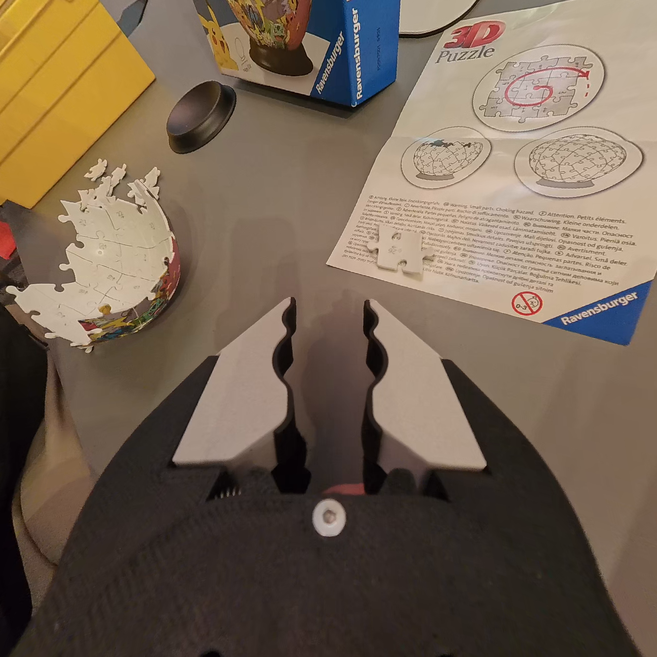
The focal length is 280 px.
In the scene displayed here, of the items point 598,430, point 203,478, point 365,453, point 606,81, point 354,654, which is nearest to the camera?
point 354,654

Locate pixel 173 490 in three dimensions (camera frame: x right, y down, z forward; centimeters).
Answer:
(-3.2, 3.4, 5.7)

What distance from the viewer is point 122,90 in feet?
1.215

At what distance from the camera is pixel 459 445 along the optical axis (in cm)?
6.7

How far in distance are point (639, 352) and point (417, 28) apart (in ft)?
0.877

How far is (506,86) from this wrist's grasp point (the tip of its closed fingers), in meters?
0.175

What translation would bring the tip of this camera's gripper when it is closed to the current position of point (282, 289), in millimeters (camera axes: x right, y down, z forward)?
(-32, -12, 36)

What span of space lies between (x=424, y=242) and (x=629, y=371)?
0.106 meters

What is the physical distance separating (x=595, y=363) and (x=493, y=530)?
4.13 inches

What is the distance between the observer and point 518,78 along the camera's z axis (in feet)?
0.555

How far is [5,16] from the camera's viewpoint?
39.1 cm

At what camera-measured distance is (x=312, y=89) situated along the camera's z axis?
21.3 centimetres

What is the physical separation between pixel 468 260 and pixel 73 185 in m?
0.506

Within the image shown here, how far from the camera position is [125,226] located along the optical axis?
231 millimetres

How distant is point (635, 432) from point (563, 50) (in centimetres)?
21.4

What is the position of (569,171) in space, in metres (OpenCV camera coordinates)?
(0.124, -0.080, 0.141)

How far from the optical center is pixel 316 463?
145 mm

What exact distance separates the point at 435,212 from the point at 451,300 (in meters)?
0.057

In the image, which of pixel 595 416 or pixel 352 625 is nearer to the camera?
pixel 352 625

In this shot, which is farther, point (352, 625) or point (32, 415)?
point (32, 415)

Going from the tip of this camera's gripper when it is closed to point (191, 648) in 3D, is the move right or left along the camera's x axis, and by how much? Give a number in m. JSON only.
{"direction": "left", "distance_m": 0.019}

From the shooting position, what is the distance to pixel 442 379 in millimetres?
86

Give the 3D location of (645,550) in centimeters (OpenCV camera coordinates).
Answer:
(10.8, 7.6, 9.4)

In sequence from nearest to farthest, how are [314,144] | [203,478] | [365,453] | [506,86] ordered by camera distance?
[203,478] → [365,453] → [506,86] → [314,144]

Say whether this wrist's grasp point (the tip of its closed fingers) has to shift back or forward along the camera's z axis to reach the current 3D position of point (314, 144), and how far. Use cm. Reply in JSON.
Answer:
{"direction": "forward", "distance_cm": 6.9}

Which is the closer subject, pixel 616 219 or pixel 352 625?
pixel 352 625

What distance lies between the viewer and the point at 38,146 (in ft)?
1.192
